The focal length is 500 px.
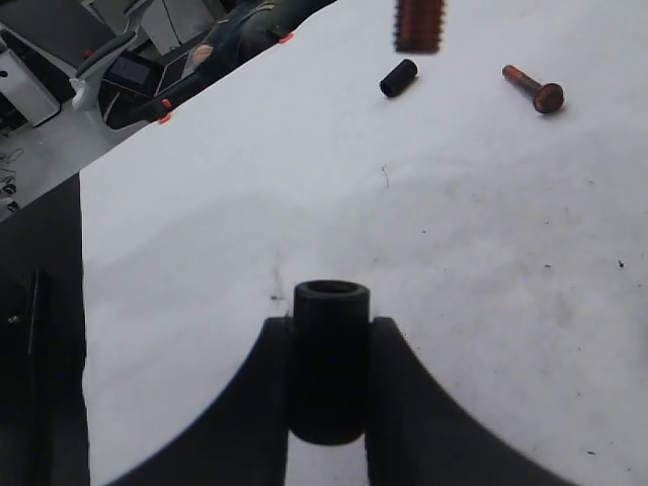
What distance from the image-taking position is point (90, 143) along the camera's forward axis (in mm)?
2587

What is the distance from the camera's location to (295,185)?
40.8 centimetres

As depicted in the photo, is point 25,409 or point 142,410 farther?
point 25,409

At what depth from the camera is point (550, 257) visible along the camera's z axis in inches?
10.16

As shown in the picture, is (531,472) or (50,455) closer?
(531,472)

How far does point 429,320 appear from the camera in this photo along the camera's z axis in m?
0.261

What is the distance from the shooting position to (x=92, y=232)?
0.502m

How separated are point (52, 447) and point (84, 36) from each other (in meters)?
1.647

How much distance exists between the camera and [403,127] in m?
0.403

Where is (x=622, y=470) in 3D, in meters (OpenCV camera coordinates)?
(0.107, 0.091, 0.181)

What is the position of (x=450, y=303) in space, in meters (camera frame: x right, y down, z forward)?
(0.064, 0.043, 0.264)

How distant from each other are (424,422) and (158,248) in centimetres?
38.6

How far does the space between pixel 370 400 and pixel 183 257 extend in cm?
32.9

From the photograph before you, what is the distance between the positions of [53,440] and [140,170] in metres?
0.322

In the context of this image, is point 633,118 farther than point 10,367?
No

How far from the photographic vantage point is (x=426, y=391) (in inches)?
3.32

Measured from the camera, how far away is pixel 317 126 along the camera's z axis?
466 millimetres

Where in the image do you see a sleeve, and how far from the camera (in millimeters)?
(331, 360), 105 millimeters
